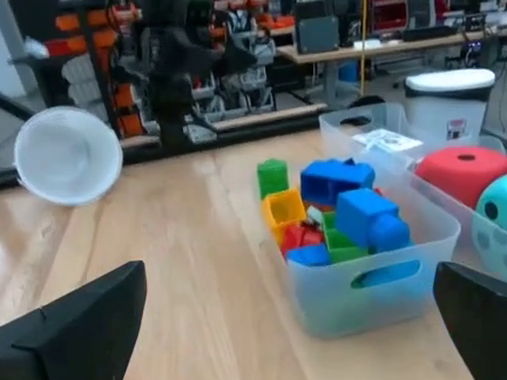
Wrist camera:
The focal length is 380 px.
As seen in the frame, should the small blue block at pixel (306,253) be carried up or down to reach the green block at pixel (272,169)?
Answer: Up.
is a 0.6 inches opening between the fingers too small for the green block at pixel (272,169)? Answer yes or no.
Answer: Yes.
